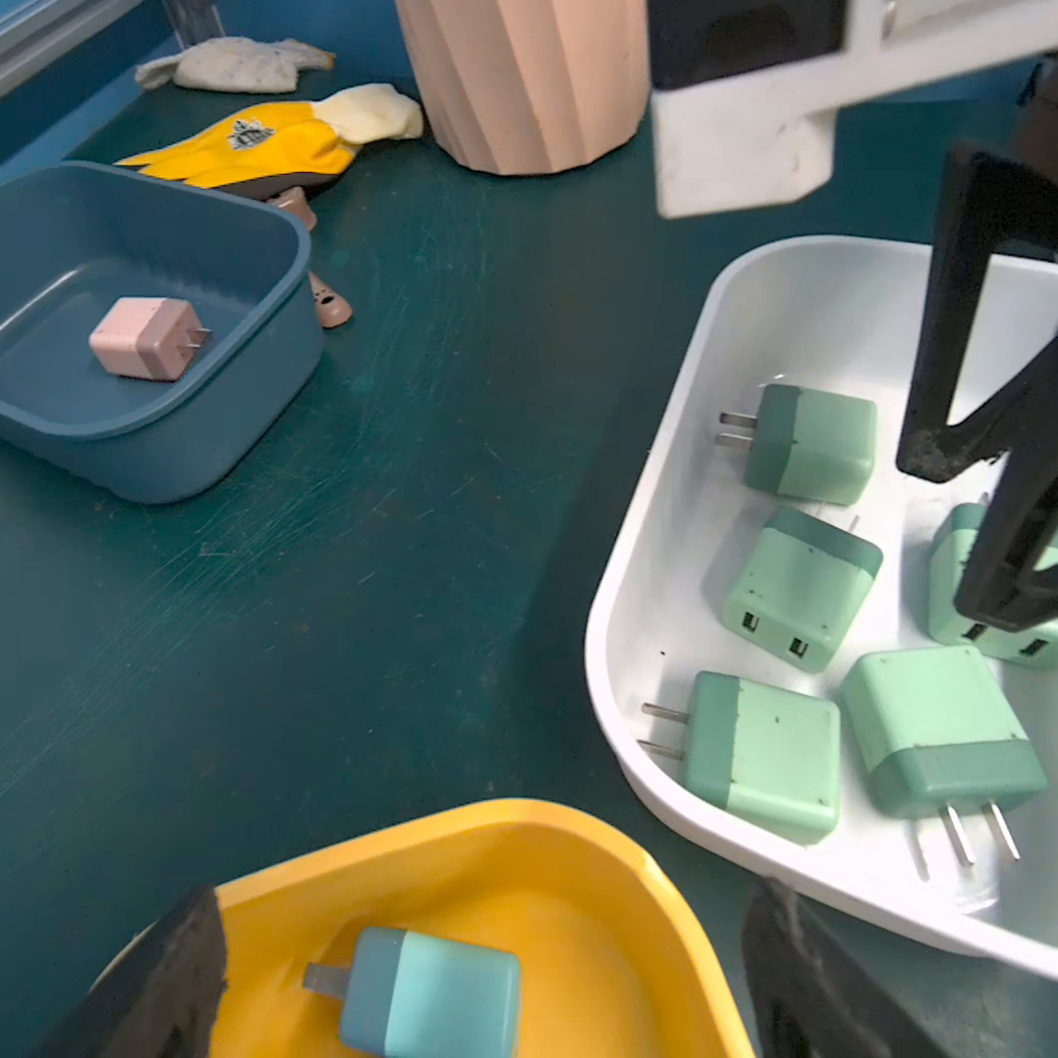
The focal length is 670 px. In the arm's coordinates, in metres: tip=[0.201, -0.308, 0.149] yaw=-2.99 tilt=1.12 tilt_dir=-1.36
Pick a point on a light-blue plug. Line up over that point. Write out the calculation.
Light-blue plug: pixel (433, 990)
Where the gripper would land: (536, 960)
Gap right in the image ≈ -0.025 m
Gap up in the image ≈ -0.008 m
Image right, in the arm's axes = (cos(yaw), sin(yaw)) = (cos(-2.99), sin(-2.99)) = (-0.989, -0.151)
Image up, in the arm's axes = (-sin(yaw), cos(yaw)) = (0.151, -0.989)
Move = gap right × image right + gap up × image up = -0.025 × (-0.989, -0.151) + (-0.008) × (0.151, -0.989) = (0.024, 0.012) m
New position = tip + move = (0.201, -0.308) + (0.024, 0.012) = (0.225, -0.296) m
Distance to move = √(0.024² + 0.012²) = 0.027 m
Lined up before the move (within 0.02 m)? 0.027 ≥ 0.02, so no
